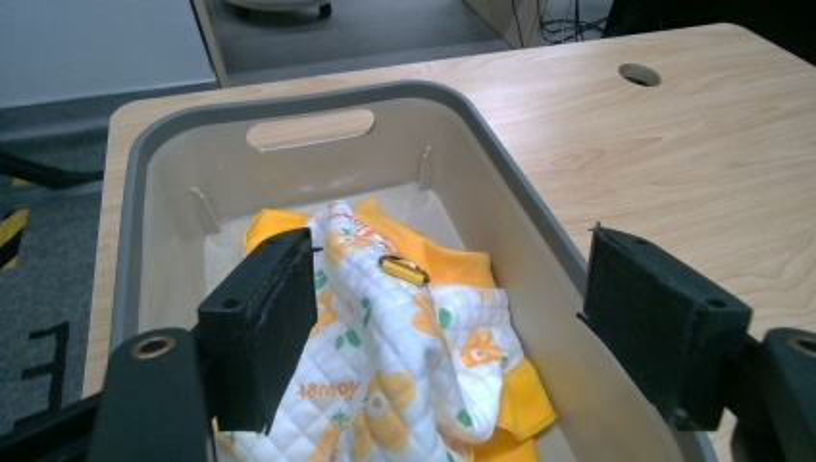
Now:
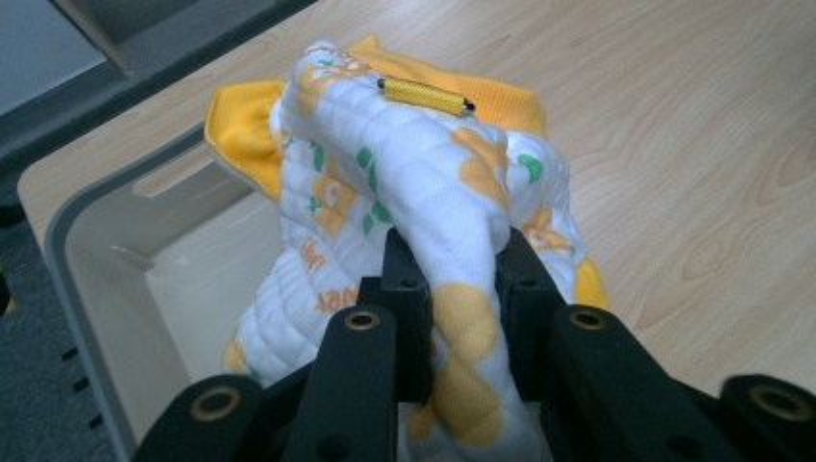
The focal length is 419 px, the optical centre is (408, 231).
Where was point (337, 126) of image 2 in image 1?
moved
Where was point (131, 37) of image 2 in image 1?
[243, 72]
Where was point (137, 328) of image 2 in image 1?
[181, 288]
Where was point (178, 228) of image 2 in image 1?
[264, 201]
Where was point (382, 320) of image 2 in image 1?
on the gripper
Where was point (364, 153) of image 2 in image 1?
moved
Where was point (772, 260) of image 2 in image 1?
out of view
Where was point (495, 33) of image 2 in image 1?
[646, 132]
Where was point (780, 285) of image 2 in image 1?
out of view
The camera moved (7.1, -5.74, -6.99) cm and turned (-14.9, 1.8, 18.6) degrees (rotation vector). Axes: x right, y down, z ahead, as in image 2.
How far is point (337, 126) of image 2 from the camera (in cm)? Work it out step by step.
Same point in image 1: it moved, so can't triangulate
Depth ≈ 12.4 cm
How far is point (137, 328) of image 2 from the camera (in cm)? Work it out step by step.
Same point in image 1: (181, 288)
Lens distortion: small
Corrected for the turn = (181, 288) rotated by (14.9, -1.8, -18.6) degrees = (182, 252)
Shift in y = 252 − 328 = -76 px
Pixels from centre = 252 − 231 = 21 px
Depth = (focal length × move down − pixels from centre × move ahead) / shift = (419 × (-5.74) − 21 × (-6.99)) / (-76) = (-2405.06 − (-146.79)) / (-76) = -2258.27 / (-76) = 29.7 cm
